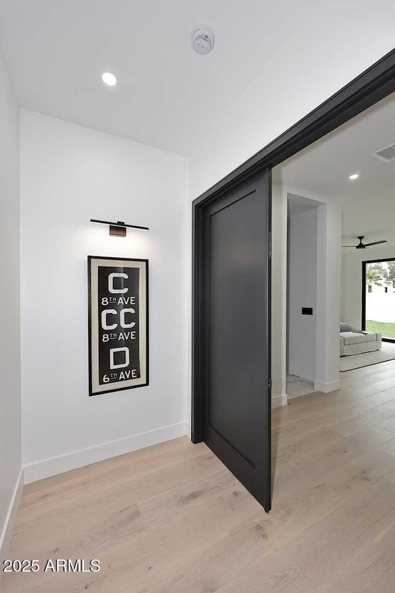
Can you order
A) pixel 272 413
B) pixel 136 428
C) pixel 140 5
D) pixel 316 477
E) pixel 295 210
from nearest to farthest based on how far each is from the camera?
pixel 140 5 → pixel 316 477 → pixel 136 428 → pixel 272 413 → pixel 295 210

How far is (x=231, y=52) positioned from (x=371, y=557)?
290cm

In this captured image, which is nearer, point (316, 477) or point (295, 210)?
point (316, 477)

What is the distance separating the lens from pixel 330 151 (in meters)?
2.42

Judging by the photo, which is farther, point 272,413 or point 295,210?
point 295,210

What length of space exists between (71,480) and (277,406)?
236 centimetres

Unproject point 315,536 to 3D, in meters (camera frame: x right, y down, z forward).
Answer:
(0.69, 1.39, 1.51)

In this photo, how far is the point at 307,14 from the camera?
1.28 metres

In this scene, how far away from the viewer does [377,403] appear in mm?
3305

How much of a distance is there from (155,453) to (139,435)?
21 cm

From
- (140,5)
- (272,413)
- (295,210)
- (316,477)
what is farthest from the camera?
(295,210)

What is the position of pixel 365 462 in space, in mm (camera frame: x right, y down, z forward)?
(1411, 1396, 2176)

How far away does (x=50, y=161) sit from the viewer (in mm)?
2018

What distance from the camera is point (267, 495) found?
1.67 m

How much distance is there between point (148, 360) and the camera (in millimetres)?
2408

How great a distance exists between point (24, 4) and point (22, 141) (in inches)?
33.6

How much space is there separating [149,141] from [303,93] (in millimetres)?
1470

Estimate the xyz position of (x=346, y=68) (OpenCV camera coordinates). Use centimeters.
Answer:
(65, -99, 113)

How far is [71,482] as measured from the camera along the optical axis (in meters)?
1.97

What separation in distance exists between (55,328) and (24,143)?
4.61 feet

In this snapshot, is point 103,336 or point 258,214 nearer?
point 258,214

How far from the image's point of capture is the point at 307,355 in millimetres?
4121

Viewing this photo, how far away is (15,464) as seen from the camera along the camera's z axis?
1.72 meters
